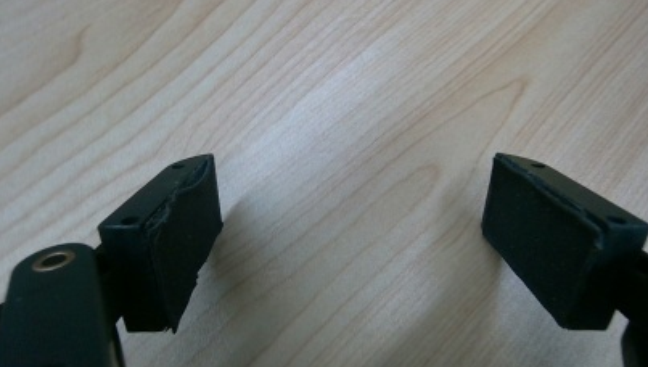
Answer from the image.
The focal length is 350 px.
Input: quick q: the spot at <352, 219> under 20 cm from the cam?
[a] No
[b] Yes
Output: b
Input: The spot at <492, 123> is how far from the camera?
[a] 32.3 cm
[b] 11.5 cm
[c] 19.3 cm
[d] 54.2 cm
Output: b
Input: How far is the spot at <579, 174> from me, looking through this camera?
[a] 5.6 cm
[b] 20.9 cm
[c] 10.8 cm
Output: c
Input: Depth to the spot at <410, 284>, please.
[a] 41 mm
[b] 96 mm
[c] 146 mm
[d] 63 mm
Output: b
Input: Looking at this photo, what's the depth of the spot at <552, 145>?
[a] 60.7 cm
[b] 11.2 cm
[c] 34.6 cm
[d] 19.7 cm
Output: b
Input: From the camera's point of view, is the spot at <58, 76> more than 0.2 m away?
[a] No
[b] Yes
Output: a
